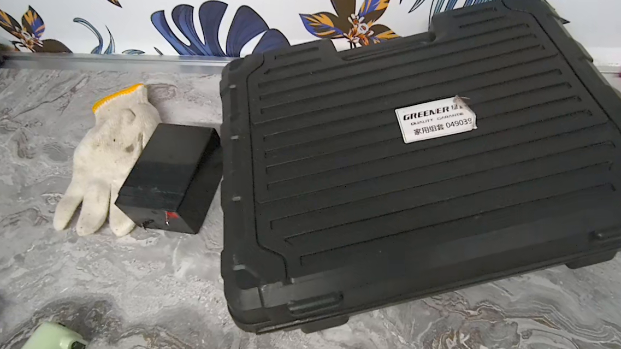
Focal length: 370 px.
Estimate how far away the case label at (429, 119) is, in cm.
33.0
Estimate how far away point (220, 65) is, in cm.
51.0
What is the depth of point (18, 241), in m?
0.401
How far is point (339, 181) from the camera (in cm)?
30.4
